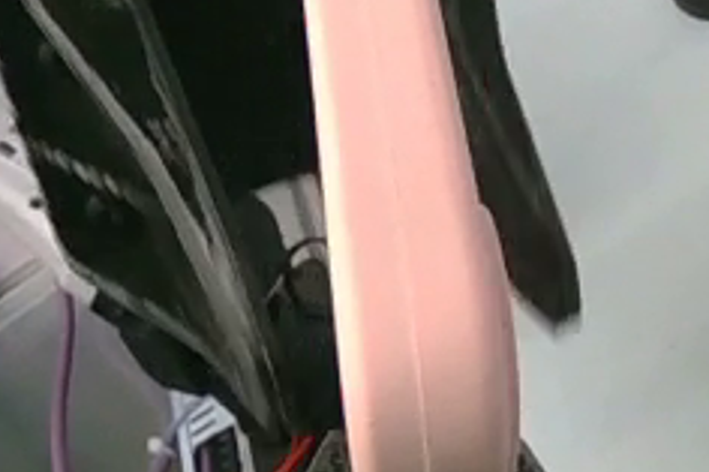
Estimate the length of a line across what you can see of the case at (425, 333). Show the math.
True span ~ 1.3 cm
Edge pixels: (338, 342), (512, 325)
Span in the image = sqrt((512 - 338)**2 + (342 - 325)**2) = 175 px
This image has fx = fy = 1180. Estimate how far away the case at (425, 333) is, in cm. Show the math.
Distance from the camera = focal length * true span / span in the image = 1180 * 1.3 / 175 = 8.8 cm
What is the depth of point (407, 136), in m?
0.093
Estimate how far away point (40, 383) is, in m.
0.804
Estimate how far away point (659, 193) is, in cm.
60.6
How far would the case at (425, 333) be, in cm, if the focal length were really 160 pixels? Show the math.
Distance from the camera = focal length * true span / span in the image = 160 * 1.3 / 175 = 1.2 cm
